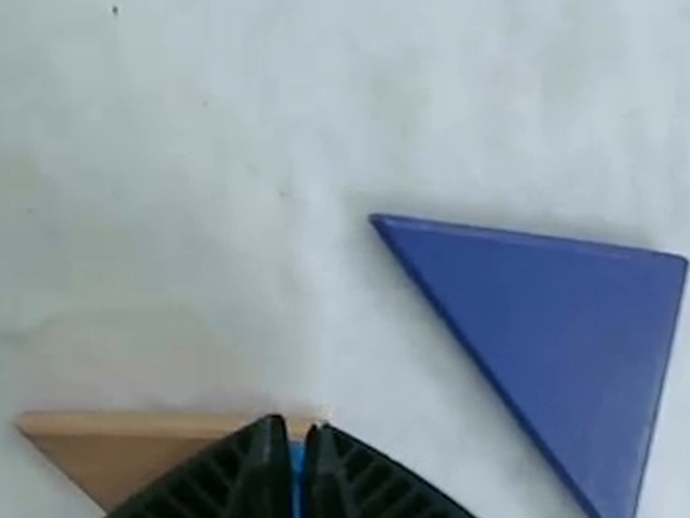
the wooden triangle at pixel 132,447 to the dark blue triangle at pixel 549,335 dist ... 6.7 centimeters.
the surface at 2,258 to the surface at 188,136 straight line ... 3.4 centimeters.
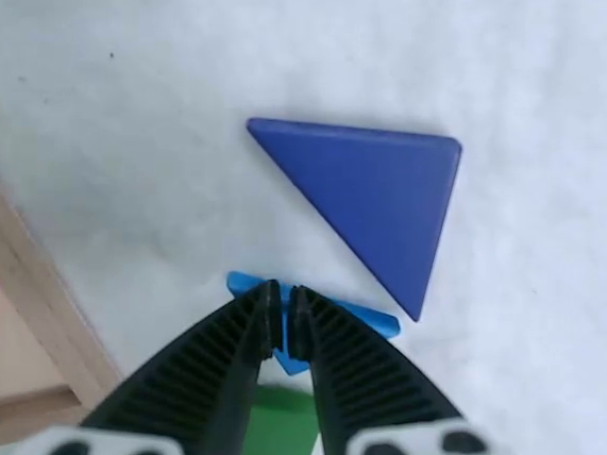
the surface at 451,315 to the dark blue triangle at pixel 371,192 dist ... 4.6 centimeters.
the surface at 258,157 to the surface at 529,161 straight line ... 6.1 centimeters.
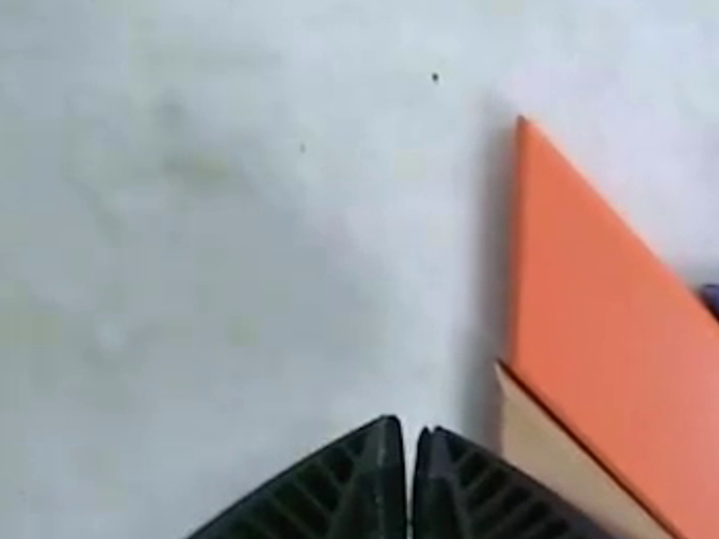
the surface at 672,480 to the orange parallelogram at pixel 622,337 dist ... 2.3 centimeters.
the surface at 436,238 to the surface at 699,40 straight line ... 4.4 centimeters.
